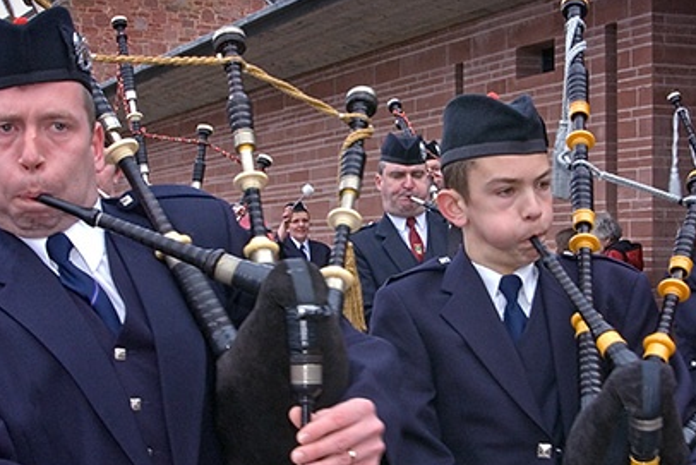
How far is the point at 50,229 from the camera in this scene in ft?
6.85

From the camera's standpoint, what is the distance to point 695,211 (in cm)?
246

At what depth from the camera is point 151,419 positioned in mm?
1989

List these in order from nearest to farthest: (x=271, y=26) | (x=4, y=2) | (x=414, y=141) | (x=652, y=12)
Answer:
(x=4, y=2) < (x=414, y=141) < (x=652, y=12) < (x=271, y=26)

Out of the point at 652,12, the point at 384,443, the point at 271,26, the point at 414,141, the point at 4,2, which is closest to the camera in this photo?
the point at 384,443

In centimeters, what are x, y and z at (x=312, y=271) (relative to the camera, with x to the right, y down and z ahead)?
(-5, 5, 170)

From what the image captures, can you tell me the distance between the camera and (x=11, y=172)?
78.7 inches

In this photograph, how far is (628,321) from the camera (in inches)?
97.5

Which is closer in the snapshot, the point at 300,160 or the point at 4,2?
the point at 4,2

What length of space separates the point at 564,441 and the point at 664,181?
501 cm

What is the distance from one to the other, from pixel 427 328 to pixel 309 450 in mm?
895

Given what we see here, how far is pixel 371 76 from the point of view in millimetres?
10390

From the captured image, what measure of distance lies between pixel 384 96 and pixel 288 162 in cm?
203

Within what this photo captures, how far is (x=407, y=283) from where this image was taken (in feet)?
8.70

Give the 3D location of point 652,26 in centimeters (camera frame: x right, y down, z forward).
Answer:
(175, -118, 728)

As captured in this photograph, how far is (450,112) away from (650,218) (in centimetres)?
486

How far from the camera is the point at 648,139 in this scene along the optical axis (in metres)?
7.24

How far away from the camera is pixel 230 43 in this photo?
6.89 feet

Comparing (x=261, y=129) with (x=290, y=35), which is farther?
(x=261, y=129)

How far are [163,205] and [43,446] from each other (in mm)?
476

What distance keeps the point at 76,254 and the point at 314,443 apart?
2.11ft

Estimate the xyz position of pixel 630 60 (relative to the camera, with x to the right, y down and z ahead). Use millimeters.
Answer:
(1649, -1003, 7420)

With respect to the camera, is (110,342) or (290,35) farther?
(290,35)
